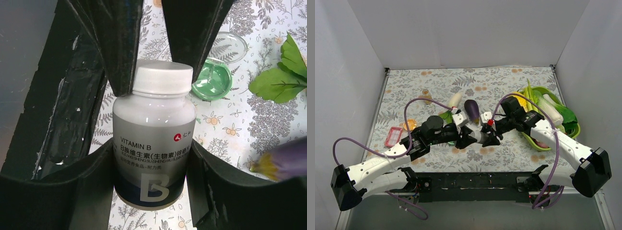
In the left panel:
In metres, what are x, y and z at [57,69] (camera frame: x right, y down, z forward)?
(-0.174, -0.087, 0.339)

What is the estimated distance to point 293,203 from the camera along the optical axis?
38 mm

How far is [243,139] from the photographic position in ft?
1.034

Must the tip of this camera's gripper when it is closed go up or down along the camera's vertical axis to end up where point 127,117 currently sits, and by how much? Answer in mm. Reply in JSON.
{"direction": "up", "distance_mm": 19}

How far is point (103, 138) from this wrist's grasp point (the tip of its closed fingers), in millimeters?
184

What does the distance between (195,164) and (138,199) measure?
0.131 ft

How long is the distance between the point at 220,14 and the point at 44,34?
14.54 inches

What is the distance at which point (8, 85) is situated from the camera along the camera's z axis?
0.332 metres

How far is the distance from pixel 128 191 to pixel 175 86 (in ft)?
0.226

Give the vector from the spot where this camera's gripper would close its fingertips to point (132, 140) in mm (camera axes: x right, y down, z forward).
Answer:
(-10, -7, -50)

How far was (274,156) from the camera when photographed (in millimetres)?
269

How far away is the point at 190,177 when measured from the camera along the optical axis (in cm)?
12.6

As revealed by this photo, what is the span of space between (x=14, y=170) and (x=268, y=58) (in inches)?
19.02

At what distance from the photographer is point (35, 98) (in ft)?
1.071

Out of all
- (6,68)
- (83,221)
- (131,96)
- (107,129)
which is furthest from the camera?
(6,68)

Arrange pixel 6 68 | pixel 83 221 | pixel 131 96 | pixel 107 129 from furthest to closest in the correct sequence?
pixel 6 68 → pixel 107 129 → pixel 131 96 → pixel 83 221

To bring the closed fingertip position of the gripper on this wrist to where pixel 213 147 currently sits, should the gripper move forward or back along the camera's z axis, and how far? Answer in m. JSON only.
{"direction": "forward", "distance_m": 0.163}

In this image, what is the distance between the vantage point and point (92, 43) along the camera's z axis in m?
0.352

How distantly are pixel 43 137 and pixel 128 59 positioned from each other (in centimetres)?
29.4

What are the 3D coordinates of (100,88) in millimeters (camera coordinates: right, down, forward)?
(-94, -50, 334)

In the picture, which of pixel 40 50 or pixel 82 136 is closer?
pixel 82 136

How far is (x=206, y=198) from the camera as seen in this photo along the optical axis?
87mm

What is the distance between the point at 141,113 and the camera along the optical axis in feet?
0.313

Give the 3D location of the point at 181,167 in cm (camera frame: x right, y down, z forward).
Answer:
(1.6, 3.0, 11.2)

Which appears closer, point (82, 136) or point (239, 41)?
point (82, 136)

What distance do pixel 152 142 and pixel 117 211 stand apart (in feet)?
0.788
